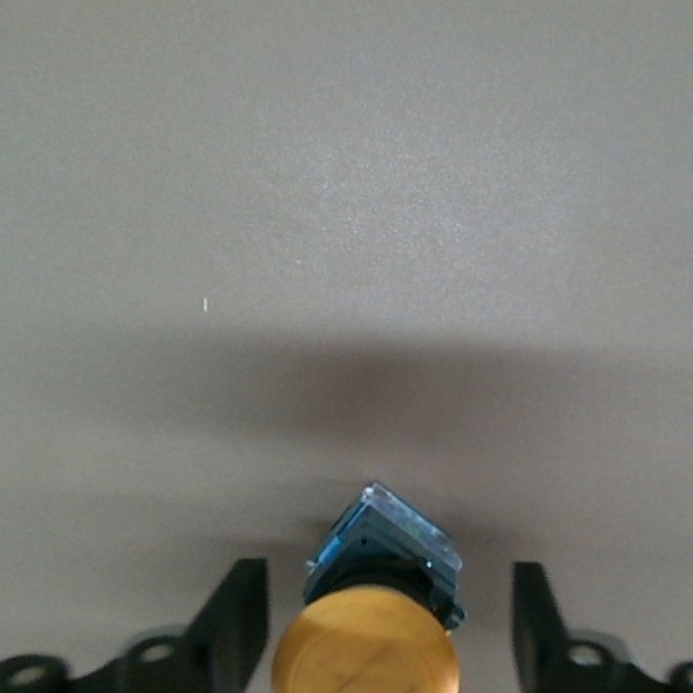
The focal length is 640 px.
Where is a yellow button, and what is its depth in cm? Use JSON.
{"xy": [363, 673], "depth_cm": 12.6}
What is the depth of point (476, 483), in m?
0.205
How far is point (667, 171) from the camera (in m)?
0.197
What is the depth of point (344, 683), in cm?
12.6
